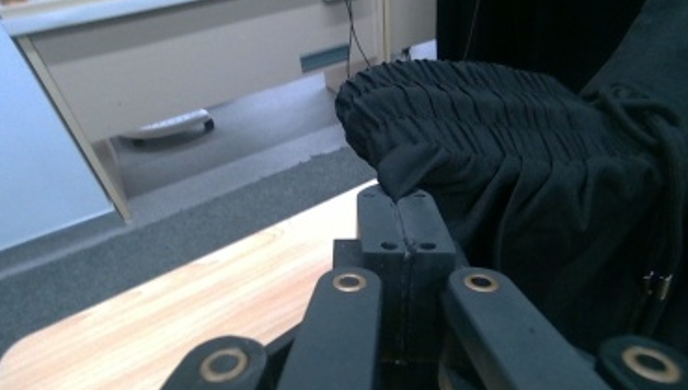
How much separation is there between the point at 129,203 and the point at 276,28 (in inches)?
33.76

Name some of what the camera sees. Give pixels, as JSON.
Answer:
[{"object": "gathered elastic waistband", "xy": [476, 97]}]

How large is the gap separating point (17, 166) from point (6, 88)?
9.36 inches

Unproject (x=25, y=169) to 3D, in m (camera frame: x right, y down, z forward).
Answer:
(-0.960, -0.075, 1.219)

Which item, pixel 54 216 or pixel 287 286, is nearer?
pixel 287 286

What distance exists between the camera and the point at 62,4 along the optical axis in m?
1.085

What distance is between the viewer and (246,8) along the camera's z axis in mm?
1320

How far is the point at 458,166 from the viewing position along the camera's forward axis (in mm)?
135

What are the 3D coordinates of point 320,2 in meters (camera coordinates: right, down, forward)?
(-0.083, -0.688, 1.441)

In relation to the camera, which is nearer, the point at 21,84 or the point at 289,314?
the point at 289,314

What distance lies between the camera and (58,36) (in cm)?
111.8

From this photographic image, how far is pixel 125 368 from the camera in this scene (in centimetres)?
36.7

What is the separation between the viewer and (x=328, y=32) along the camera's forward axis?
151.5 cm

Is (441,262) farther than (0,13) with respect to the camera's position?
No

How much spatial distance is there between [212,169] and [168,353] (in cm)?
138.0

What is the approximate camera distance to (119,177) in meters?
1.647

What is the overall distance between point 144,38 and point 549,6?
133.8cm

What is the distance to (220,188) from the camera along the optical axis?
156.7 centimetres
